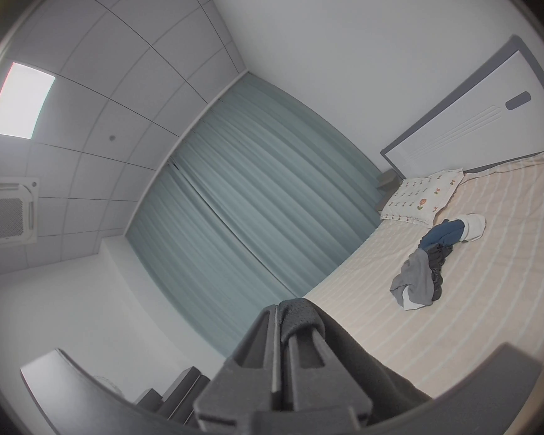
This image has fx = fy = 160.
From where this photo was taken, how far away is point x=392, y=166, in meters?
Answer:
About 1.263 m.
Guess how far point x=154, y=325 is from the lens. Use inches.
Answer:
About 66.3 in.
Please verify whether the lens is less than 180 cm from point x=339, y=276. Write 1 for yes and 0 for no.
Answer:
1
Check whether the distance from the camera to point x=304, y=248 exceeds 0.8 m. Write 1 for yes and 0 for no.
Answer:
1
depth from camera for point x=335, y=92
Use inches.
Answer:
About 44.6 in.
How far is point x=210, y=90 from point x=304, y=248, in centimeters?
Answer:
About 233.9 cm.
